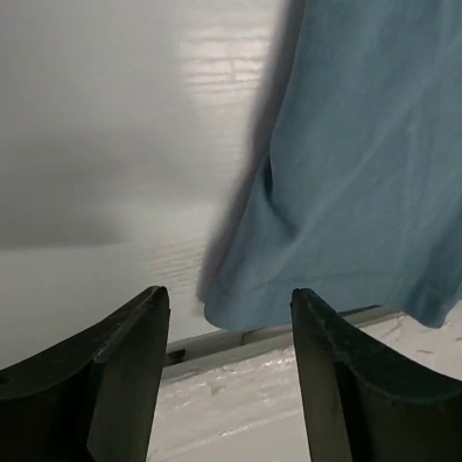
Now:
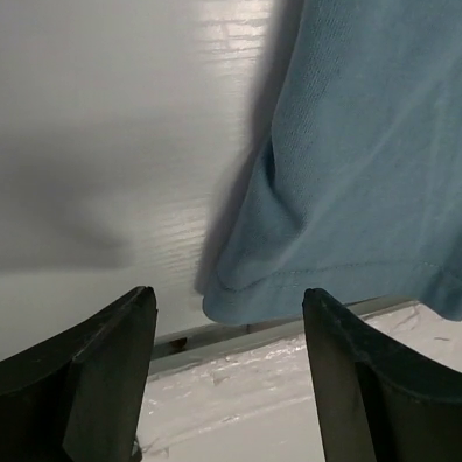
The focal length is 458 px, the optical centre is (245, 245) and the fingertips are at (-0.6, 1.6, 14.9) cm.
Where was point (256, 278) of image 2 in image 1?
[254, 284]
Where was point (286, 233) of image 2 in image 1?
[282, 243]
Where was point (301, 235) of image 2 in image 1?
[295, 244]
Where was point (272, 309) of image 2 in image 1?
[268, 316]
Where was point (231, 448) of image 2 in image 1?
out of view
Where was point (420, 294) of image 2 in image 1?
[402, 303]
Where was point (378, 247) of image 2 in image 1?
[363, 258]
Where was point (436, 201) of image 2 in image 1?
[413, 216]
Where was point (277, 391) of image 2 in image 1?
[270, 403]
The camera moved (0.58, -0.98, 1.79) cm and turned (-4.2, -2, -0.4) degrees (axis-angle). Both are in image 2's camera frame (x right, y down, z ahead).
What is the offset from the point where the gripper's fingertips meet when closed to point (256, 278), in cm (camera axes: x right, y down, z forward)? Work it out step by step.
In image 1: (254, 284)
Lens distortion: small
Without the rotation = (254, 284) rotated by (4.2, 2, 0.4) degrees = (270, 250)
Shift in y = 250 - 278 = -28 px
Pixels from centre = 250 - 245 = 5 px
Depth = (focal length * move down - pixels from centre * move ahead) / shift = (458 * (-0.98) - 5 * 1.79) / (-28) = (-448.84 - 8.95) / (-28) = -457.79 / (-28) = 16.3 cm
Right of the camera = (x - centre x) * depth / focal length = (256 - 245) * 16.3 / 458 = 0.4 cm
Down from the camera = (y - centre y) * depth / focal length = (278 - 245) * 16.3 / 458 = 1.2 cm
Offset = (right, down, depth) - fingertips = (0.4, 1.2, 16.3) - (-0.6, 1.6, 14.9) = (1.0, -0.4, 1.4) cm
Between the fingers? maybe
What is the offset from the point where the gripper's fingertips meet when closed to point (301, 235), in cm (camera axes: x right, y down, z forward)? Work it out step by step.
In image 1: (295, 244)
Lens distortion: small
Without the rotation = (295, 244) rotated by (4.2, 2, 0.4) degrees = (312, 211)
Shift in y = 211 - 235 = -24 px
Pixels from centre = 211 - 245 = -34 px
Depth = (focal length * move down - pixels from centre * move ahead) / shift = (458 * (-0.98) - (-34) * 1.79) / (-24) = (-448.84 - (-60.86)) / (-24) = -387.98 / (-24) = 16.2 cm
Right of the camera = (x - centre x) * depth / focal length = (301 - 245) * 16.2 / 458 = 2.0 cm
Down from the camera = (y - centre y) * depth / focal length = (235 - 245) * 16.2 / 458 = -0.4 cm
Offset = (right, down, depth) - fingertips = (2.0, -0.4, 16.2) - (-0.6, 1.6, 14.9) = (2.6, -2.0, 1.3) cm
Between the fingers? no
